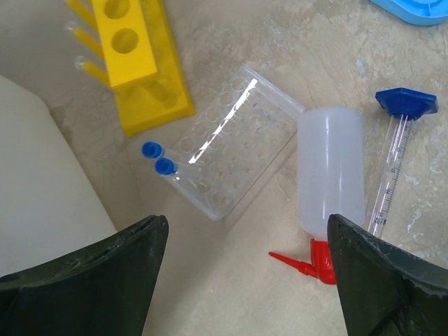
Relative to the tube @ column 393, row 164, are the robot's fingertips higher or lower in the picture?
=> lower
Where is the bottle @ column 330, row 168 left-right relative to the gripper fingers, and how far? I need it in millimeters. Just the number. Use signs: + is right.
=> 65
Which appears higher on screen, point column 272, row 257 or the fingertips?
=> the fingertips
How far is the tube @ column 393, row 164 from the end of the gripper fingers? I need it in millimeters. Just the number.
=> 178
